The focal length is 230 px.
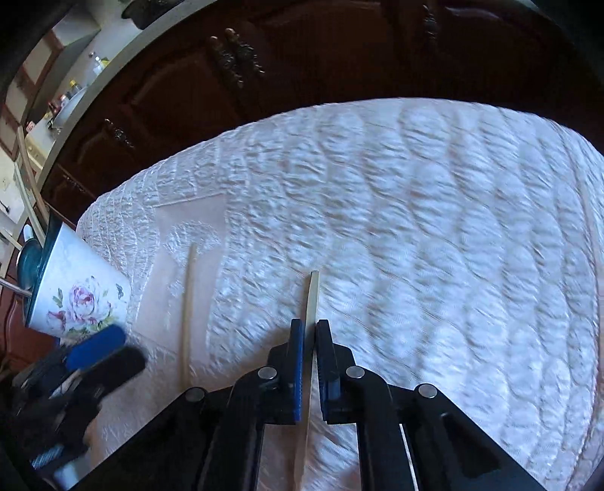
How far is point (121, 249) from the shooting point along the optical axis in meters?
0.227

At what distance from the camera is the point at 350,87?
399 millimetres

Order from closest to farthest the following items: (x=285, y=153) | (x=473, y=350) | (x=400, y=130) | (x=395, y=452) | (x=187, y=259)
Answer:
1. (x=395, y=452)
2. (x=473, y=350)
3. (x=400, y=130)
4. (x=285, y=153)
5. (x=187, y=259)

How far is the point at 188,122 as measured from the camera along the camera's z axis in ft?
1.518

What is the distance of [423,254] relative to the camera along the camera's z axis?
129 millimetres

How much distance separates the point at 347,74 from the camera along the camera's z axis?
1.211 feet

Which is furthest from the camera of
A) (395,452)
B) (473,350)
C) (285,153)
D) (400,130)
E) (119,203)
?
(119,203)

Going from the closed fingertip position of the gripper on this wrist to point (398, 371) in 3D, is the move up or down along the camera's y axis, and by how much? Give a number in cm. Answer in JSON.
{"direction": "down", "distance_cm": 2.2}

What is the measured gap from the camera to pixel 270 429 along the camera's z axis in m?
0.118

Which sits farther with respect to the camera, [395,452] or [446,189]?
[446,189]

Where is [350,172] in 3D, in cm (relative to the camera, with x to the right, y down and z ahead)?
(3.0, -6.2, 14.0)

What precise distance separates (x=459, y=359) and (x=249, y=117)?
0.605 metres

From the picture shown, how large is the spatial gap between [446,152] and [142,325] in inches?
11.60

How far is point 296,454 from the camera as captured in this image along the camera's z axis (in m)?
0.108

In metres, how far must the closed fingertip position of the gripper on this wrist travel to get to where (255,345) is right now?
0.041

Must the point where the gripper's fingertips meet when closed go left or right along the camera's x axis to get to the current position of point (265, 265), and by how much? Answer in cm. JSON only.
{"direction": "left", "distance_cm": 2.8}

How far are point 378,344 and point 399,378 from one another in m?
0.025

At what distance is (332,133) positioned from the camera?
14.1 cm

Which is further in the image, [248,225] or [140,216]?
[140,216]

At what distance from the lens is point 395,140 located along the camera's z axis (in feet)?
0.418

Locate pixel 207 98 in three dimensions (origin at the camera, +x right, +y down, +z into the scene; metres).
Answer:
(-0.230, -0.405, 0.408)

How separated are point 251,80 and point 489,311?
567 mm

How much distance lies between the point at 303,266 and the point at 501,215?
0.140 meters

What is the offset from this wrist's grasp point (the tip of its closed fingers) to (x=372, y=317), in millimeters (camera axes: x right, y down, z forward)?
(40, -7, 5)

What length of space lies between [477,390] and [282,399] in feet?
0.372

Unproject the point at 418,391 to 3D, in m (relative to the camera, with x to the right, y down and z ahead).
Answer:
(0.041, 0.044, 0.068)

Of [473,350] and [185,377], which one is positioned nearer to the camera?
[473,350]
